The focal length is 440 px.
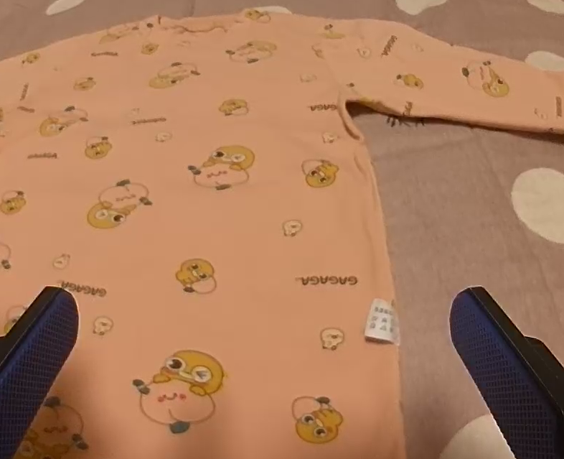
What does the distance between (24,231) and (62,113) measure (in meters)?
0.143

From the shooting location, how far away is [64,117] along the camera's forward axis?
14.54 inches

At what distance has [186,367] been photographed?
0.746 ft

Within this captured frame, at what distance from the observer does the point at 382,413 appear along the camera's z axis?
20.7 cm

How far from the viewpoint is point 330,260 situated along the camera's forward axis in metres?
0.264

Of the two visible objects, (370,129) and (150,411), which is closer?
(150,411)

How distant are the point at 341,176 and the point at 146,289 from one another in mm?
147

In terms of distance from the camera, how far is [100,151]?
335mm

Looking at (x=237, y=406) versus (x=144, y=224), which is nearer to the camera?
(x=237, y=406)

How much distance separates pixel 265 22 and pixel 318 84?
5.13 inches

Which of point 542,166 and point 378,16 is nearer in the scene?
point 542,166

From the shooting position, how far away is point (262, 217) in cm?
28.7

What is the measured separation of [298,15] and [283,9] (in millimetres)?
39

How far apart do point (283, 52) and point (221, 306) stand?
26.2cm

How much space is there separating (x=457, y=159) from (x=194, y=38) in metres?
0.301

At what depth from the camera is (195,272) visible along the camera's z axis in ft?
0.866

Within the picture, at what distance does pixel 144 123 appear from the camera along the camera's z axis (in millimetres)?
351

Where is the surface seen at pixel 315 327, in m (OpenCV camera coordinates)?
(0.018, 0.054, 0.238)

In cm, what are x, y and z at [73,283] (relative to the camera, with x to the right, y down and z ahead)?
(-13.1, 3.8, 25.9)

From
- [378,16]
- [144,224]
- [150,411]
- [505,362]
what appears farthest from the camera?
[378,16]

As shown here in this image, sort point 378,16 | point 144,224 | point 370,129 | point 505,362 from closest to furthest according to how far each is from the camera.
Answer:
point 505,362 < point 144,224 < point 370,129 < point 378,16

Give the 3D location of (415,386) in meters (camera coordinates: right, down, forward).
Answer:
(0.069, 0.083, 0.214)

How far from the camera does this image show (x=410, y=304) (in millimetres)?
242
